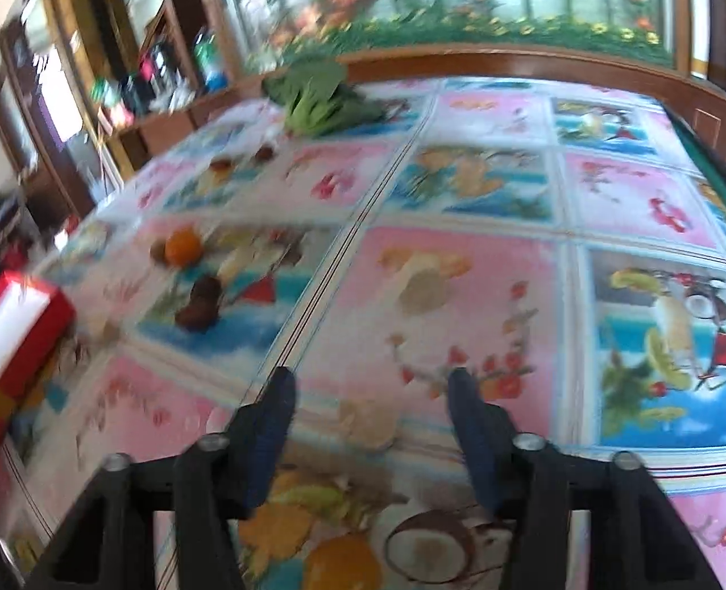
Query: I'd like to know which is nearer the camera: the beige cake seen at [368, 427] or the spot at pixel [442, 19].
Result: beige cake seen at [368, 427]
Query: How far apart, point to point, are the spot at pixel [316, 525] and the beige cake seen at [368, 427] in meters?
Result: 0.048
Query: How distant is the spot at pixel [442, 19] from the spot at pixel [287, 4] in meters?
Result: 0.594
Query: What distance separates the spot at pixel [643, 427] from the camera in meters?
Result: 0.107
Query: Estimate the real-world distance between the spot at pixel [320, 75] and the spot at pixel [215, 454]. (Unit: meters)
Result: 0.403
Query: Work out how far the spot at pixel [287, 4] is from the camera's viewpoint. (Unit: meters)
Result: 0.976
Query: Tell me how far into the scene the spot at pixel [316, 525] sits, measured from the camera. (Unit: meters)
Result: 0.114
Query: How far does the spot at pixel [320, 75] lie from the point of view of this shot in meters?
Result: 0.348
